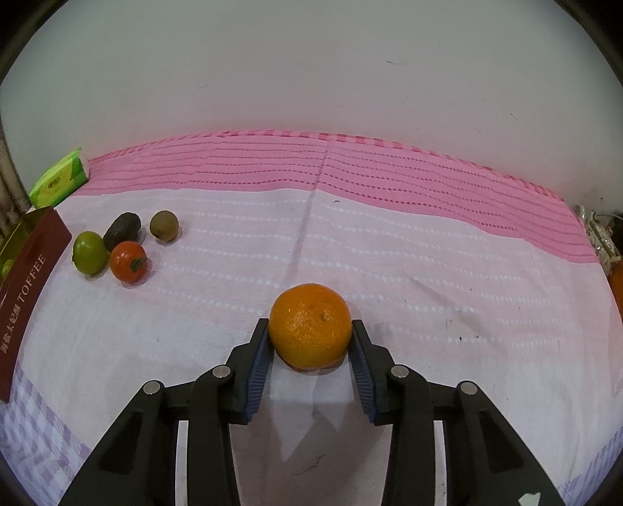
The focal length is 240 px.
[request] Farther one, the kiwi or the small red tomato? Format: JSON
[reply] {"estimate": "kiwi"}
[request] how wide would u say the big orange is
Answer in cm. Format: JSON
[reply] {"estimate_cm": 3.7}
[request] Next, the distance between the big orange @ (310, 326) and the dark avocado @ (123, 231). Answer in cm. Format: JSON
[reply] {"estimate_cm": 16.6}
